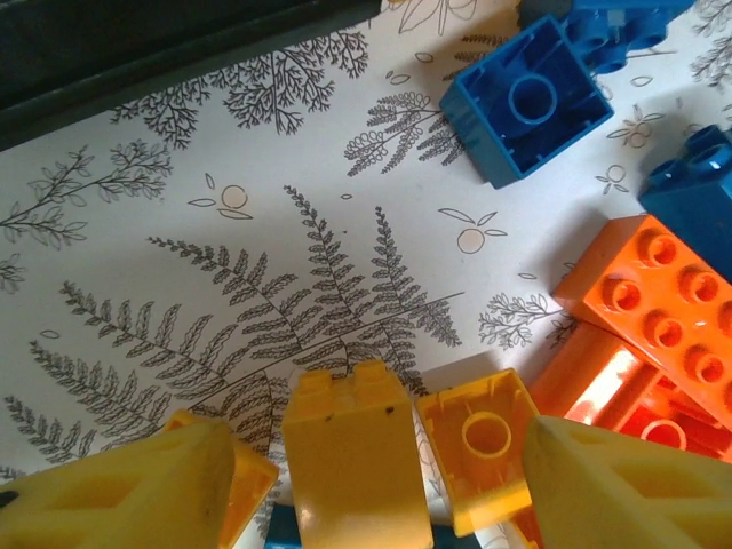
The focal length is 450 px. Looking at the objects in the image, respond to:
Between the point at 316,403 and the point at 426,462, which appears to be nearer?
the point at 316,403

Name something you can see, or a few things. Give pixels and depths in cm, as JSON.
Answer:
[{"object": "red-orange brick", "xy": [663, 309], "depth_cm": 12.4}, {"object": "upturned blue brick", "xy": [526, 103], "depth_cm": 12.3}, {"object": "upturned yellow brick", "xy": [480, 446], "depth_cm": 12.6}, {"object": "upright yellow brick", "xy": [355, 458], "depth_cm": 10.6}]

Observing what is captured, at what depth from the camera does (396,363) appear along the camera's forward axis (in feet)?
0.455

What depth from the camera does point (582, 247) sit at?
142 millimetres

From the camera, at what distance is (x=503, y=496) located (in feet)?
0.378

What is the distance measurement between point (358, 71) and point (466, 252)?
0.064m

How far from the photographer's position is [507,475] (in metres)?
0.118

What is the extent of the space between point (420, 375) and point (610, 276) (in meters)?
0.062

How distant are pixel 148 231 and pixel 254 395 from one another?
0.192ft

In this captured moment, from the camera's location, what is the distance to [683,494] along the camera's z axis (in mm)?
69

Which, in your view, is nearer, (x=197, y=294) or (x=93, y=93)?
(x=93, y=93)

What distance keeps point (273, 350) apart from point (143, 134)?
7.5 cm

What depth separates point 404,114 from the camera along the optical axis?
0.136m

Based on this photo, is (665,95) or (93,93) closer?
(93,93)

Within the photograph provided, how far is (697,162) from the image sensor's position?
0.397ft

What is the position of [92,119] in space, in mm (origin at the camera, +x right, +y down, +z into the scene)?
(-82, -46, 130)

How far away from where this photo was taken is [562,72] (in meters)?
0.118

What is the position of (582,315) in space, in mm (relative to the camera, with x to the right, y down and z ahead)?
(64, 12, 134)
